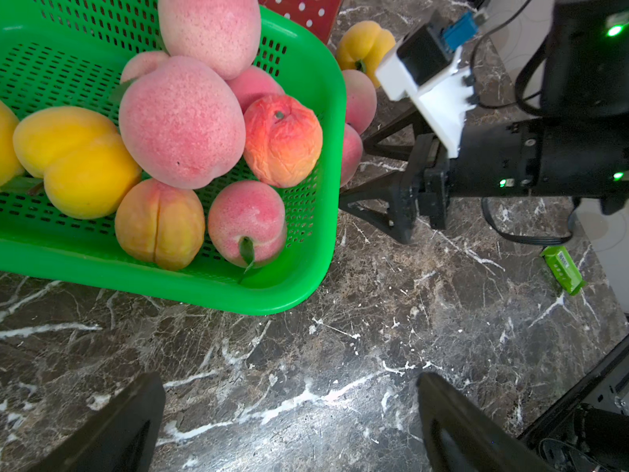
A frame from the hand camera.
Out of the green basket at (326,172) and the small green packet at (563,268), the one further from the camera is the small green packet.
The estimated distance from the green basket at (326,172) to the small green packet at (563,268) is 487 mm.
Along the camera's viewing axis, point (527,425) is 393 mm out.
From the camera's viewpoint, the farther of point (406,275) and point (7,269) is point (406,275).
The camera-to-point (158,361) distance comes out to 229 mm.
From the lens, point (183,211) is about 199 mm away.
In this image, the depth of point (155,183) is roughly 196 mm.
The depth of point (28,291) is 202 mm.
